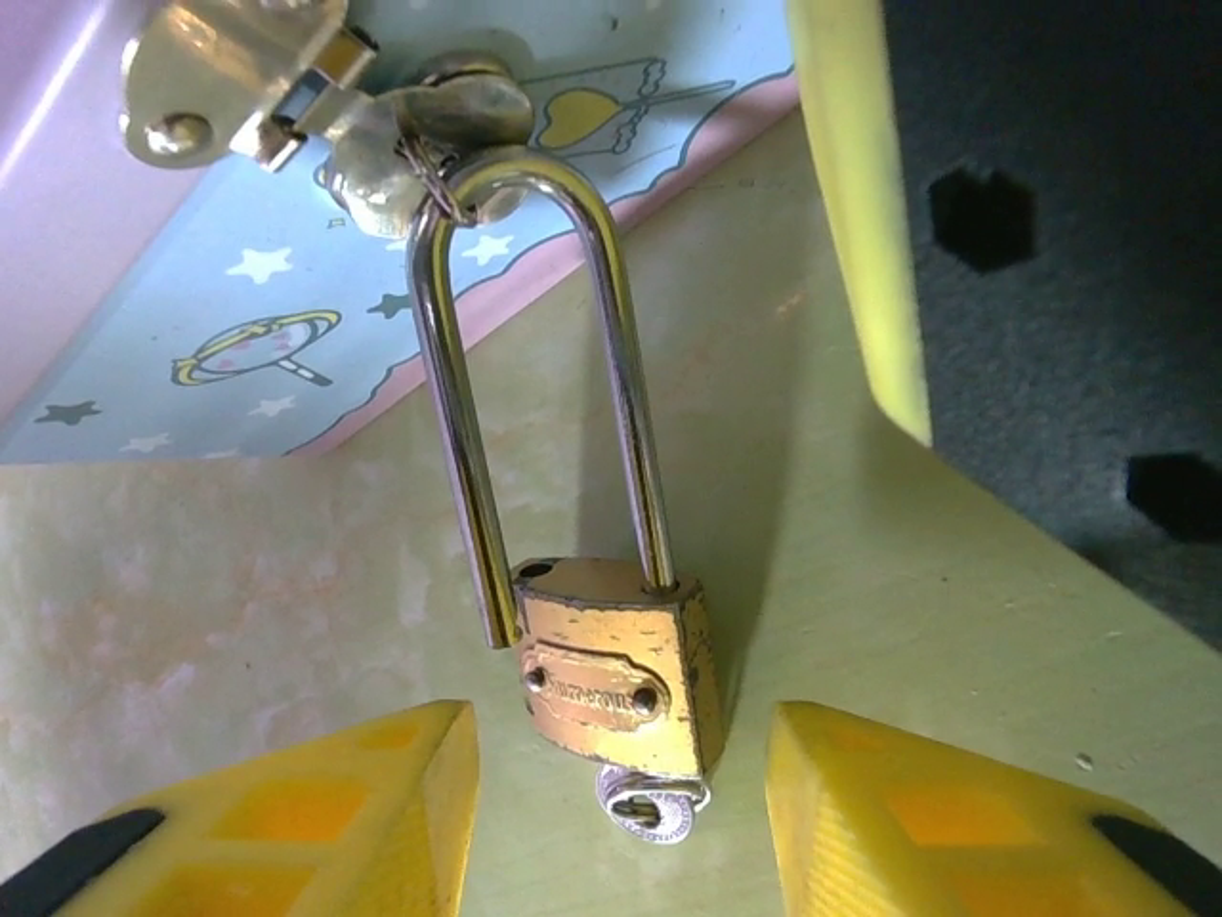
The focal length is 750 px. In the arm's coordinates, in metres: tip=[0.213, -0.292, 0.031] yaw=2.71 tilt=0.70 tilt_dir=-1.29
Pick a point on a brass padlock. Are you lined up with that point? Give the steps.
Brass padlock: at (615, 679)
Going straight down, the gripper lands at: (619, 692)
Error right in the picture: about 0.000 m
Error up in the picture: about 0.002 m
Picture right, in the arm's axes = (cos(yaw), sin(yaw)) = (cos(2.71), sin(2.71)) = (-0.908, 0.418)
Picture up, in the arm's axes = (-sin(yaw), cos(yaw)) = (-0.418, -0.908)
Move = error right * picture right + error up * picture up = 0.000 * (-0.908, 0.418) + 0.002 * (-0.418, -0.908) = (-0.001, -0.002) m
Goal = tip + move = (0.213, -0.292) + (-0.001, -0.002) = (0.212, -0.294) m
Distance to move = sqrt((-0.001)^2 + (-0.002)^2) = 0.002 m
Lined up (within 0.02 m)? 0.002 < 0.02, so yes
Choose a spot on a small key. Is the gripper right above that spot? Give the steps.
Small key: at (650, 809)
Going straight down, the gripper lands at: (619, 692)
Error right in the picture: about -0.002 m
Error up in the picture: about -0.021 m
Picture right, in the arm's axes = (cos(yaw), sin(yaw)) = (cos(2.71), sin(2.71)) = (-0.908, 0.418)
Picture up, in the arm's axes = (-sin(yaw), cos(yaw)) = (-0.418, -0.908)
Move = error right * picture right + error up * picture up = -0.002 * (-0.908, 0.418) + (-0.021) * (-0.418, -0.908) = (0.011, 0.018) m
Goal = tip + move = (0.213, -0.292) + (0.011, 0.018) = (0.224, -0.274) m
Distance to move = sqrt(0.011^2 + 0.018^2) = 0.021 m
Lined up (within 0.02 m)? 0.021 >= 0.02, so no
